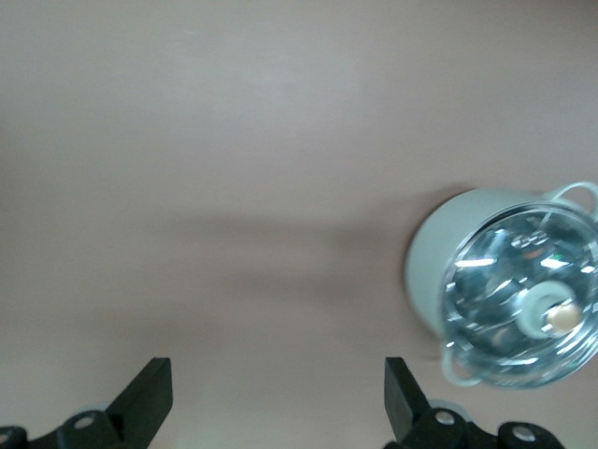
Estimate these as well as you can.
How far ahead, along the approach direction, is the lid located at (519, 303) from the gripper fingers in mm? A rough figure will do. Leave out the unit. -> 266
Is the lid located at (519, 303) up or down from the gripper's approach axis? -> down
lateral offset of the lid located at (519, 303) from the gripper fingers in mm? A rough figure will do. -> 273 right
